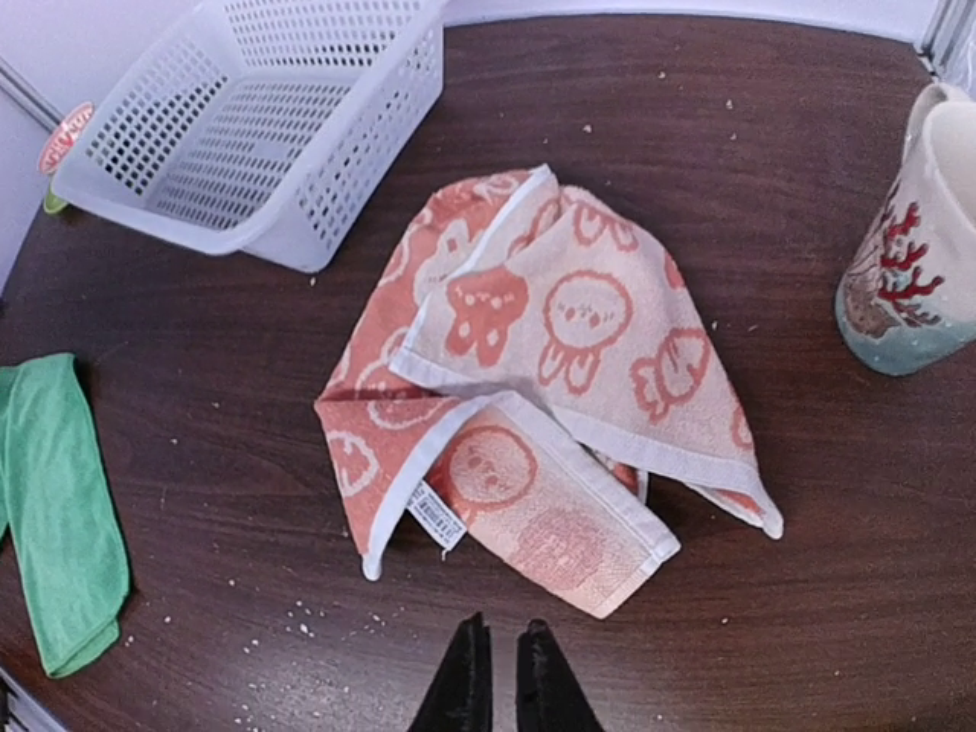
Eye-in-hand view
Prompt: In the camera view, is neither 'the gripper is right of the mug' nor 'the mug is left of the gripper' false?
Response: no

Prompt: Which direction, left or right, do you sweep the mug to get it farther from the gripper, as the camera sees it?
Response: right

